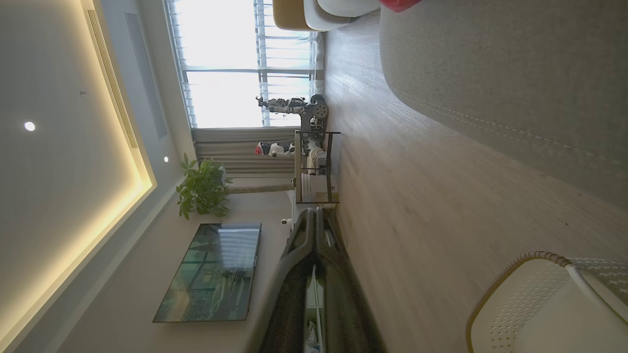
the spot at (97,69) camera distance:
2840 mm
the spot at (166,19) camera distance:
3356 mm
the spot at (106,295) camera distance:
2288 mm
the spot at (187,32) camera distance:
3494 mm
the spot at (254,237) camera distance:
2708 mm
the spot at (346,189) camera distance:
2306 mm
